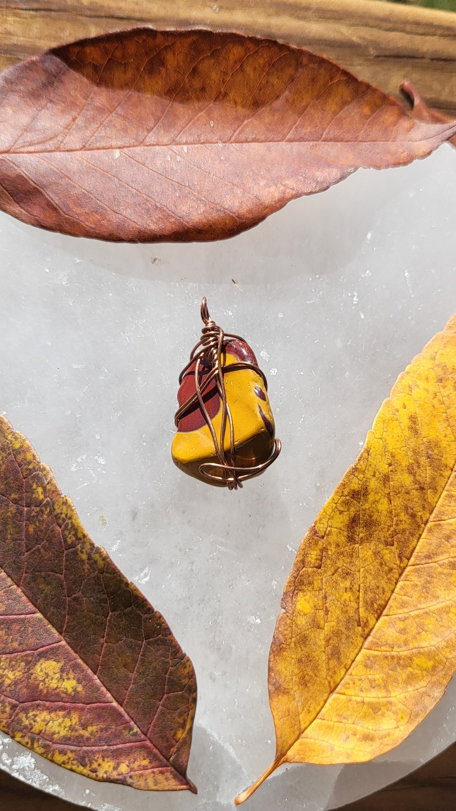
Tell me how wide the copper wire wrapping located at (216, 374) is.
0.02 meters
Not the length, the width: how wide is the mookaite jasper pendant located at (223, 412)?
0.02 meters
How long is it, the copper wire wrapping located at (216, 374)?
0.04 meters
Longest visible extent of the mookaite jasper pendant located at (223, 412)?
0.04 meters
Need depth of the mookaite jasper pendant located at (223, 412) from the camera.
0.16 meters
